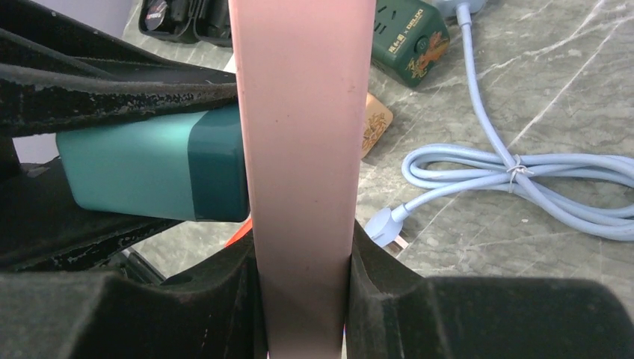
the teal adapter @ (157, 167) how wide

2.4 centimeters

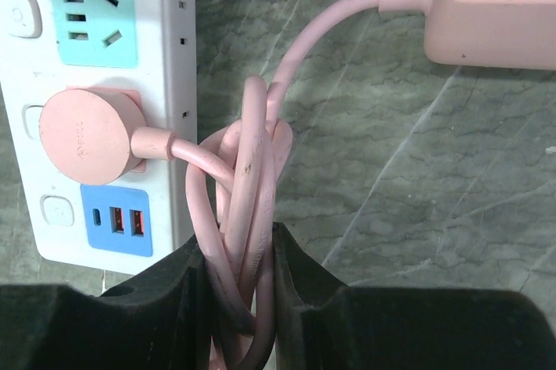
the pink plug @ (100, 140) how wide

3.4 centimeters

